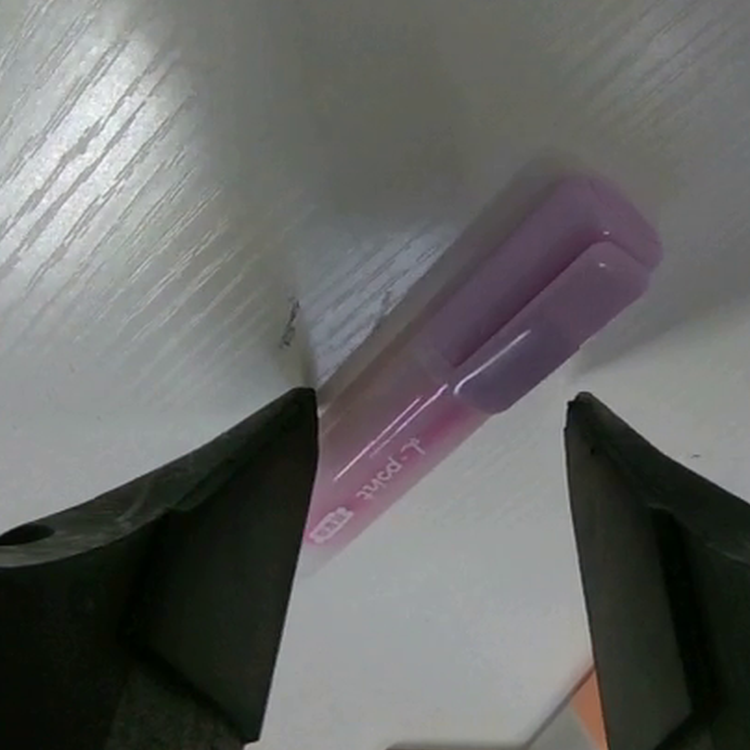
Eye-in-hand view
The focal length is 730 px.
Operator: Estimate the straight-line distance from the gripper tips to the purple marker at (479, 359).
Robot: 2.6 cm
